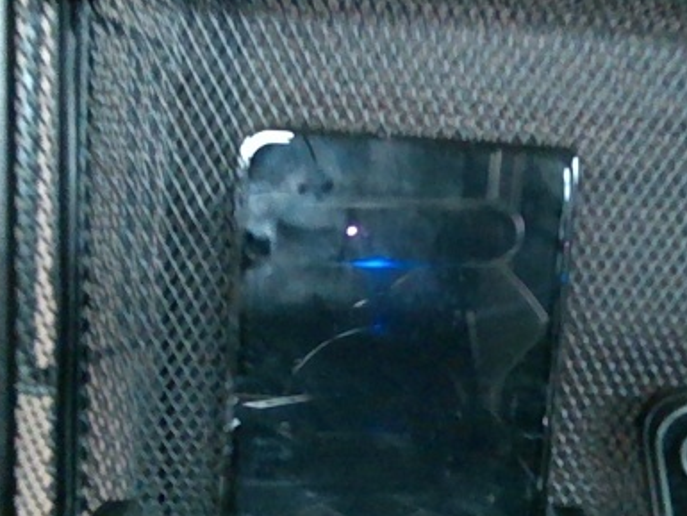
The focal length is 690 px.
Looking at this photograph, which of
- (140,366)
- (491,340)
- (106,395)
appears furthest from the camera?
(140,366)

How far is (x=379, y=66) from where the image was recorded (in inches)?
10.56

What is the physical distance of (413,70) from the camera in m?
0.268

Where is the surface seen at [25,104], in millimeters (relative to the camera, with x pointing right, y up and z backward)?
(-62, 30, -141)

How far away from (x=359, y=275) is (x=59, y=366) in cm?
6.8

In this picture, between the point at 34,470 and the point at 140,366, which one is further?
the point at 140,366

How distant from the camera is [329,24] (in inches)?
7.22

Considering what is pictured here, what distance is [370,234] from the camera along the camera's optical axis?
145 mm

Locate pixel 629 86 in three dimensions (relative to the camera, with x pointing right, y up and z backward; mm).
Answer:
(115, 69, -271)

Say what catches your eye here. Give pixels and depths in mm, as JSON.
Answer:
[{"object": "long slim black phone", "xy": [391, 429], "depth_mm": 146}]

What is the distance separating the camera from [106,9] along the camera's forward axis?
156 mm

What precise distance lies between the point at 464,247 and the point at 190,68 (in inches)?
3.64

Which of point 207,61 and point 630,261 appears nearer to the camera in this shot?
point 207,61

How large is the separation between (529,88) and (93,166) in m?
0.179

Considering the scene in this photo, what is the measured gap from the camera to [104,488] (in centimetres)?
17.5

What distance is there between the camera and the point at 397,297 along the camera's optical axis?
145mm

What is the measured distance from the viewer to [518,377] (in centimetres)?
14.3

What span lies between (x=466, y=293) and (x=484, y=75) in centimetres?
15.7
